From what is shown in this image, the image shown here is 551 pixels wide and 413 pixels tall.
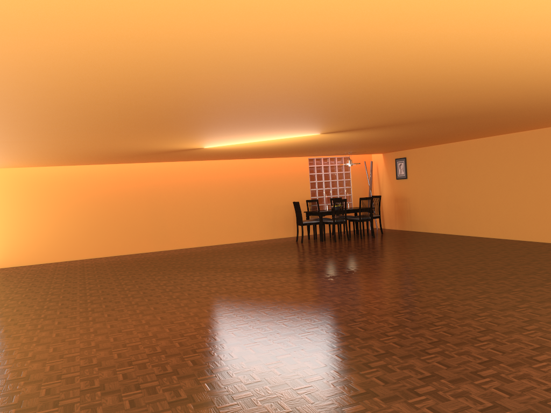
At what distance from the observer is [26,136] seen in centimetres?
447

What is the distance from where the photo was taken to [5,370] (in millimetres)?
3124

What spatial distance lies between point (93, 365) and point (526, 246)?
6.24 m

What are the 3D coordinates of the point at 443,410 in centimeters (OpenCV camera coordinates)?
(77, 94, 220)

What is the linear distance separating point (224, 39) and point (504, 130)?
618 centimetres

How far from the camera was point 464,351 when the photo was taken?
2.93 meters

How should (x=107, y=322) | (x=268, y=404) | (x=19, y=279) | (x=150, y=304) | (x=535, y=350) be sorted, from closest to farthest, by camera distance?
(x=268, y=404) → (x=535, y=350) → (x=107, y=322) → (x=150, y=304) → (x=19, y=279)

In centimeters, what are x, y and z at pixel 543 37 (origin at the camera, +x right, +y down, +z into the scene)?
(130, -82, 231)

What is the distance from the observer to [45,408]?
2501mm

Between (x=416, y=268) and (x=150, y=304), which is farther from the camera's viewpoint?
(x=416, y=268)

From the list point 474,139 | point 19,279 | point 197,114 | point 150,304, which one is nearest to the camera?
point 197,114

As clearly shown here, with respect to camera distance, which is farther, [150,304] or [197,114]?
[150,304]

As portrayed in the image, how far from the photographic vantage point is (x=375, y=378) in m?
2.60

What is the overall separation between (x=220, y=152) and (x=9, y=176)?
12.6 ft

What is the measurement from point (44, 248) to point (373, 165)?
283 inches

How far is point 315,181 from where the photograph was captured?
1071cm

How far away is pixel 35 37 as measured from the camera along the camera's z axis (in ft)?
6.05

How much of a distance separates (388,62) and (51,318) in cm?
378

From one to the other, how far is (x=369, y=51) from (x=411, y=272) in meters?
3.70

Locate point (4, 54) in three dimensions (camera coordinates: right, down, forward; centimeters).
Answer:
(-115, -65, 202)

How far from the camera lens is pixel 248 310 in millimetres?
4272

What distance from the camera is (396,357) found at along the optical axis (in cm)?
289

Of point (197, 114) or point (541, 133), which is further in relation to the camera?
point (541, 133)
